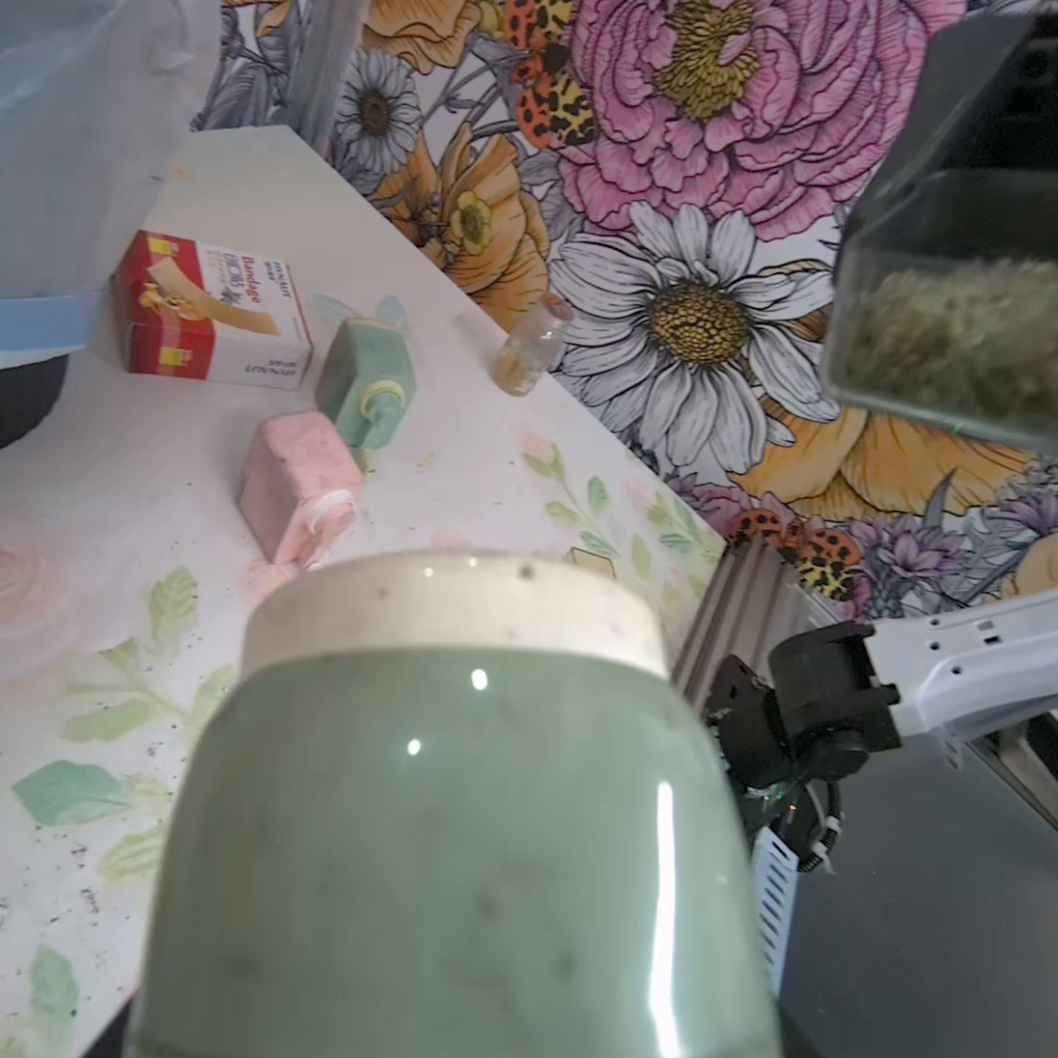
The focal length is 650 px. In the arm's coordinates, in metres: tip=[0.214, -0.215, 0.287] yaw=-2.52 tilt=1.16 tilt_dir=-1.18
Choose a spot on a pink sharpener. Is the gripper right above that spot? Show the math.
Pink sharpener: at (300, 492)
Where the gripper would land: (175, 1028)
Offset right in the picture ≈ 0.003 m
Offset up in the picture ≈ 0.256 m
Picture right, in the arm's axes = (cos(yaw), sin(yaw)) = (cos(-2.52), sin(-2.52)) = (-0.813, -0.582)
Picture up, in the arm's axes = (-sin(yaw), cos(yaw)) = (0.582, -0.813)
Move = offset right × picture right + offset up × picture up = 0.003 × (-0.813, -0.582) + 0.256 × (0.582, -0.813) = (0.147, -0.210) m
New position = tip + move = (0.214, -0.215) + (0.147, -0.210) = (0.361, -0.425) m
Distance to move = √(0.147² + (-0.210)²) = 0.256 m
Lined up (within 0.02 m)? 0.256 ≥ 0.02, so no
